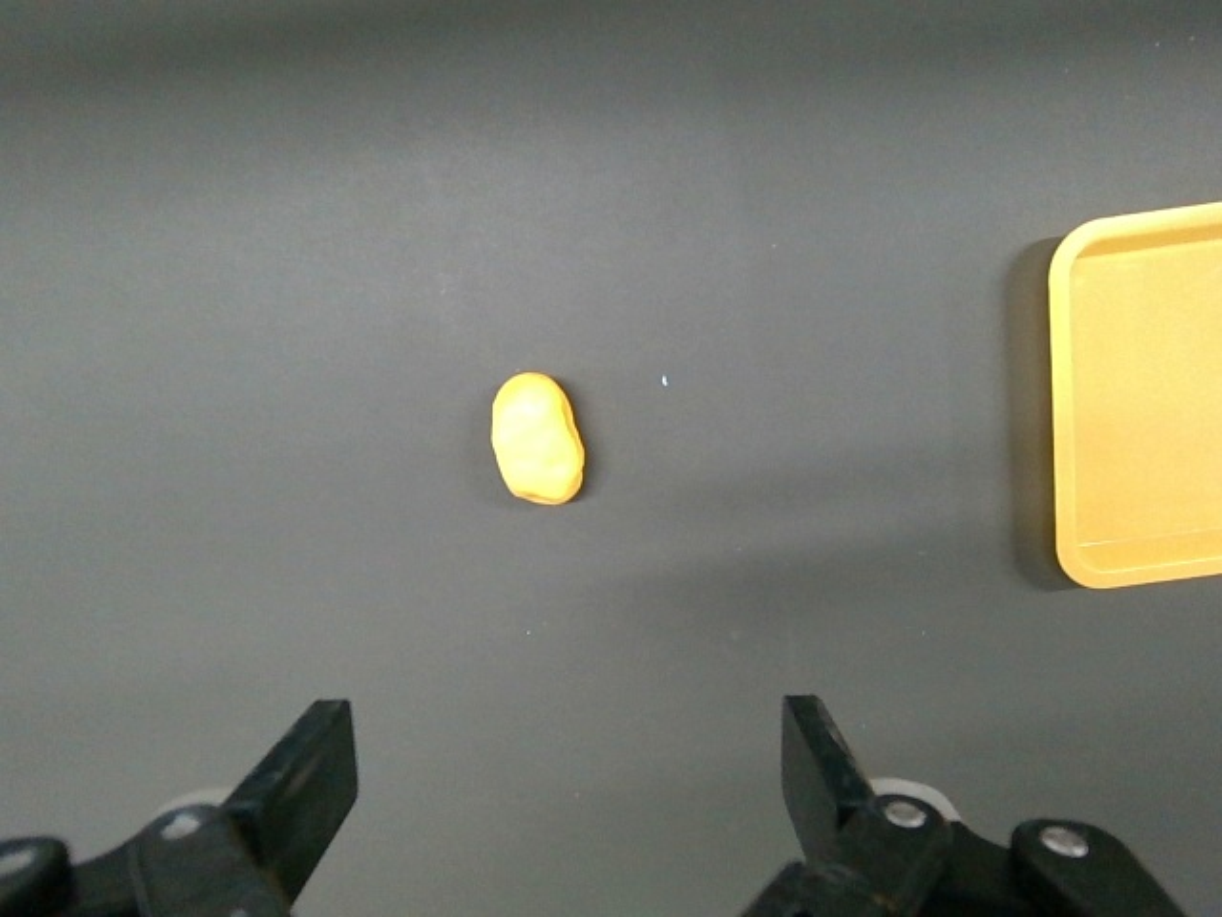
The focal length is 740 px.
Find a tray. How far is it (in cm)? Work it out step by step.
Position in the image: (1146, 402)
Opposite edges: (1135, 214), (1135, 583)
Size in pixels = 583 - 214 = 369 px
Real size: about 26.4 cm
Depth = focal length * real size / size in pixels = 740 * 26.4 / 369 = 52.9 cm
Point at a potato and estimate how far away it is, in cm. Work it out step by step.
Position in the image: (537, 440)
Opposite edges: (517, 375), (555, 506)
Size in pixels = sqrt((555 - 517)^2 + (506 - 375)^2) = 136 px
Real size: about 9.4 cm
Depth = focal length * real size / size in pixels = 740 * 9.4 / 136 = 51.1 cm
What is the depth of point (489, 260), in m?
0.527
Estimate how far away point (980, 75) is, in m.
0.505
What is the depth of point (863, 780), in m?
0.118
